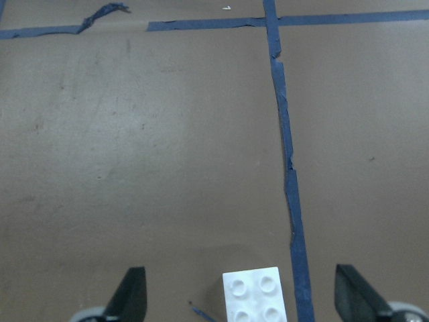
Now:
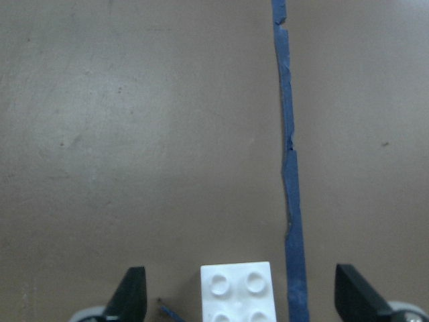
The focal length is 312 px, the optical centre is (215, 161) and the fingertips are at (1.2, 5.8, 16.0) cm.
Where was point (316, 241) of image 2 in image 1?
[317, 247]
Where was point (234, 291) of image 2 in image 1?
[250, 292]
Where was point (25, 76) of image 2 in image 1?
[63, 120]
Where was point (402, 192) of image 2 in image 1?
[388, 200]
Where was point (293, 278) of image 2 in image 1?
[299, 278]
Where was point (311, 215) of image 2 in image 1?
[311, 224]
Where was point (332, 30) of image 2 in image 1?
[322, 60]
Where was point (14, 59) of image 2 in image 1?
[52, 105]
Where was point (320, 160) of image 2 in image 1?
[317, 177]
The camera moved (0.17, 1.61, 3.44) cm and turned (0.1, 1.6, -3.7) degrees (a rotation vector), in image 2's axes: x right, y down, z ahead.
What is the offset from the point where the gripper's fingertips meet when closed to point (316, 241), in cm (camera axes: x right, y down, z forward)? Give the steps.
Match in image 1: (317, 247)
Lens distortion: small
Corrected for the turn = (317, 247) rotated by (-0.1, -1.6, 3.7) degrees = (302, 253)
Shift in x = 302 - 316 = -14 px
Pixels from centre = 302 - 215 = 87 px
Depth = (focal length * move right - pixels from centre * move ahead) / shift = (312 * 0.17 - 87 * 3.44) / (-14) = (53.04 - 299.28) / (-14) = -246.24 / (-14) = 17.6 cm
Right of the camera = (x - centre x) * depth / focal length = (316 - 215) * 17.6 / 312 = 5.7 cm
Down from the camera = (y - centre y) * depth / focal length = (241 - 161) * 17.6 / 312 = 4.5 cm
From the fingertips = (right, down, depth) - fingertips = (5.7, 4.5, 17.6) - (1.2, 5.8, 16.0) = (4.5, -1.3, 1.6) cm
Between the fingers? no
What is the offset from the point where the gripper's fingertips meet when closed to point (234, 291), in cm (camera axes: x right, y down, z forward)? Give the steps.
Match in image 1: (250, 292)
Lens distortion: small
Corrected for the turn = (250, 292) rotated by (-0.1, -1.6, 3.7) degrees = (233, 294)
Shift in y = 294 - 291 = 3 px, too small to triangulate
Depth by eye: about 13.7 cm
Right of the camera = (x - centre x) * depth / focal length = (234 - 215) * 13.7 / 312 = 0.8 cm
Down from the camera = (y - centre y) * depth / focal length = (291 - 161) * 13.7 / 312 = 5.7 cm
From the fingertips = (right, down, depth) - fingertips = (0.8, 5.7, 13.7) - (1.2, 5.8, 16.0) = (-0.4, -0.1, -2.3) cm
Between the fingers? yes
